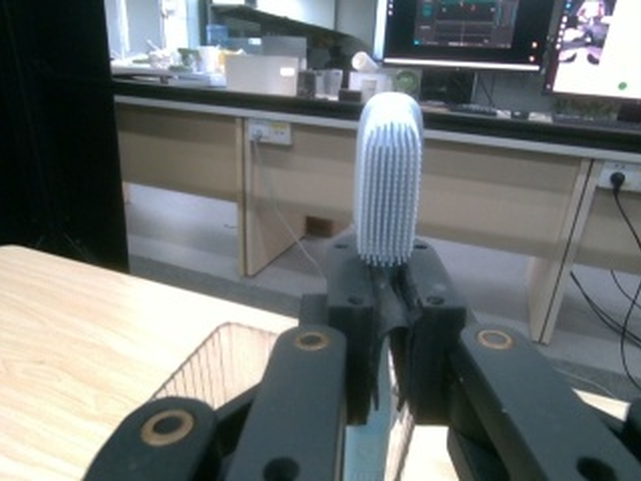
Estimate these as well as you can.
- Report the depth value at the point at <99, 131>.
(A) 5.44 meters
(B) 1.23 meters
(C) 0.58 meters
(D) 2.58 meters
- B
- What's the depth to the point at <429, 97>?
(A) 1.05 meters
(B) 0.62 meters
(C) 1.80 meters
- C
- What's the distance from my viewpoint to the point at <103, 223>?
(A) 1.34 meters
(B) 0.70 meters
- A
- The point at <107, 163> or the point at <339, 173>: which one is farther away from the camera?
(A) the point at <107, 163>
(B) the point at <339, 173>
- B
- what is distance between the point at <185, 119> and the point at <99, 131>
(A) 0.46 meters
(B) 0.30 meters
(C) 0.20 meters
(D) 0.13 meters
- A
- Say how far the point at <339, 173> is from the point at <107, 163>.
(A) 0.33 meters
(B) 0.15 meters
(C) 0.72 meters
- C
- Is the point at <567, 127> farther from the camera than the point at <185, 119>?
(A) Yes
(B) No
- B
- Can you measure the point at <103, 223> to the point at <567, 127>?
(A) 2.82 meters
(B) 1.26 meters
(C) 0.85 meters
(D) 1.89 meters
- B
